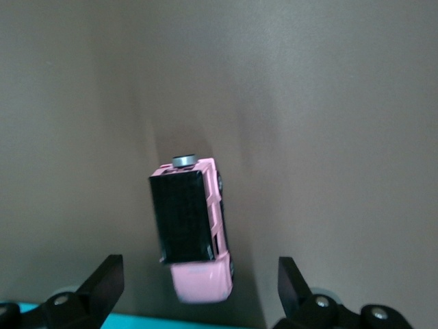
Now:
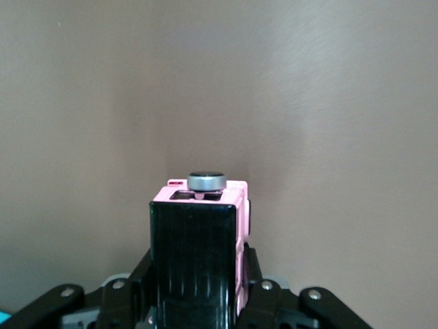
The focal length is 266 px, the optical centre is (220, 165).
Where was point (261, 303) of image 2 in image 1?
on the gripper
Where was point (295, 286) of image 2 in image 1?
[271, 230]
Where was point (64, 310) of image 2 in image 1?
on the gripper
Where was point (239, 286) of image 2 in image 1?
[216, 225]
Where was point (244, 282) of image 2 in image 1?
[220, 223]
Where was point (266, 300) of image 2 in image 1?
on the gripper
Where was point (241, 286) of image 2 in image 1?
[218, 226]
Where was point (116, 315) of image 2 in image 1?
on the gripper
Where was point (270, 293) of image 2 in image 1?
on the gripper
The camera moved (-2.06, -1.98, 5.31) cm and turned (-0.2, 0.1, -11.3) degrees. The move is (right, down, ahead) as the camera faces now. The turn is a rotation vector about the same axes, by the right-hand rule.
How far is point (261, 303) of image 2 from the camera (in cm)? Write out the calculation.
In image 1: it moves with the camera, so can't triangulate
Depth by eye ≈ 10.3 cm
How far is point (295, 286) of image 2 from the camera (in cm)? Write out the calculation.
In image 1: (271, 230)
Lens distortion: small
Without the rotation = (271, 230) rotated by (0.2, -0.1, 11.3) degrees = (257, 238)
Shift in y = 238 − 286 = -48 px
Pixels from centre = 238 − 165 = 73 px
Depth = (focal length × move down − pixels from centre × move ahead) / shift = (266 × (-1.98) − 73 × 5.31) / (-48) = (-526.68 − 387.63) / (-48) = -914.31 / (-48) = 19.0 cm
